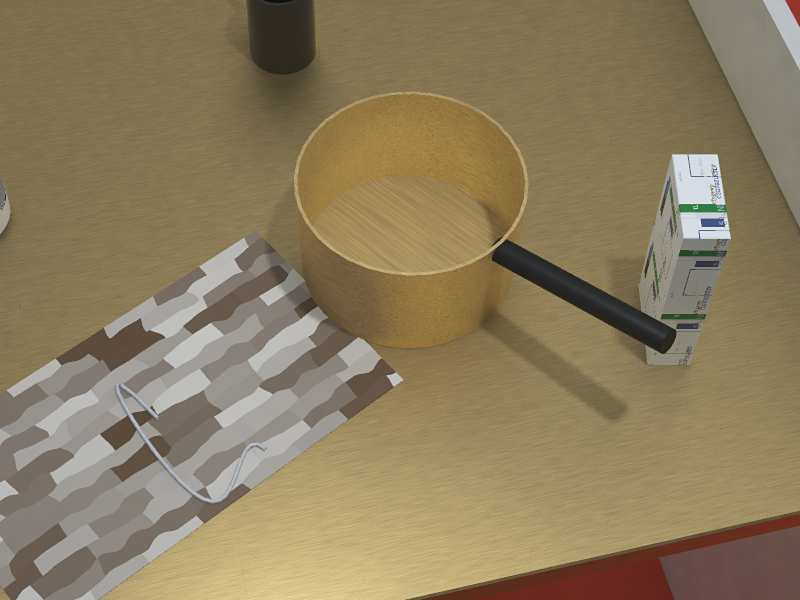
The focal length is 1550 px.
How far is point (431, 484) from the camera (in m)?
1.29
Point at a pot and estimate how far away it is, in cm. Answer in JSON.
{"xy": [426, 217], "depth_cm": 143.7}
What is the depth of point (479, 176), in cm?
142.6
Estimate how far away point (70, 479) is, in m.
1.28
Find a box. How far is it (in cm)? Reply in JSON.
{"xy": [685, 253], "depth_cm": 122.0}
